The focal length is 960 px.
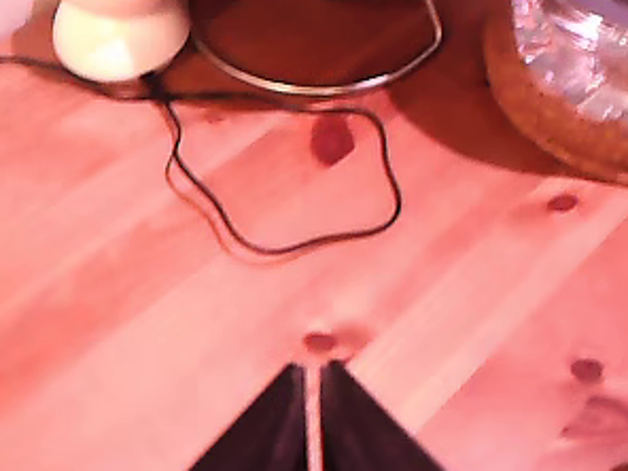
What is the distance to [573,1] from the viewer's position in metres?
0.50

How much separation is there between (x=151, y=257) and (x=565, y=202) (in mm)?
235

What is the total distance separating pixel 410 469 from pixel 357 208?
442 millimetres

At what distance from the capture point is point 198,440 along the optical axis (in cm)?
44.6

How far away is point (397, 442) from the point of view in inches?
4.20

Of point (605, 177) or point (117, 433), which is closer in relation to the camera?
point (117, 433)

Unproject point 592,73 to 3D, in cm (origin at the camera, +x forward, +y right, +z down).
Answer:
(52.8, 15.3, -9.0)

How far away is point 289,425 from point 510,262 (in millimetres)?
423

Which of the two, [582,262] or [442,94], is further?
[442,94]

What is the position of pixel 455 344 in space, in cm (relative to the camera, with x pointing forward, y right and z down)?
(48.6, 7.1, 5.5)

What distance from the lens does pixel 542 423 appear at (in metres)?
0.46

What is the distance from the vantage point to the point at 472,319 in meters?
0.50

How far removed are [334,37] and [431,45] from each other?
0.210ft

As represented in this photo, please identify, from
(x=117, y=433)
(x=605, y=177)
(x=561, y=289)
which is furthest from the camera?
(x=605, y=177)

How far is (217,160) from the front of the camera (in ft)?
1.83

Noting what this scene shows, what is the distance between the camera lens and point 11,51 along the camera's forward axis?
61.2 cm

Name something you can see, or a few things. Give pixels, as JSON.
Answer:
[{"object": "black cable", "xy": [266, 204]}]

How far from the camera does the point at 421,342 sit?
486mm
